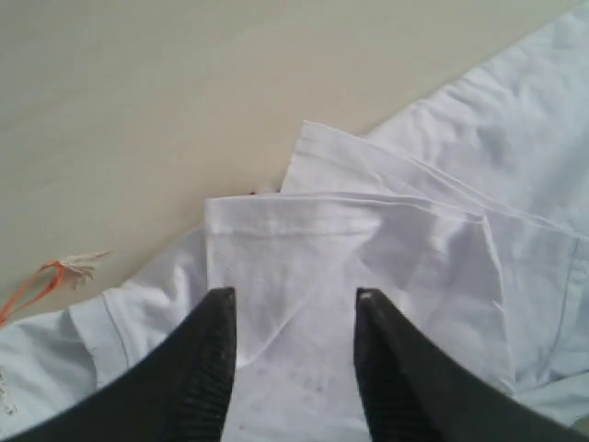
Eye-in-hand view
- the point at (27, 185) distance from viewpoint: 288 mm
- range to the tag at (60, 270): 275 mm
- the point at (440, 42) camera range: 310 mm
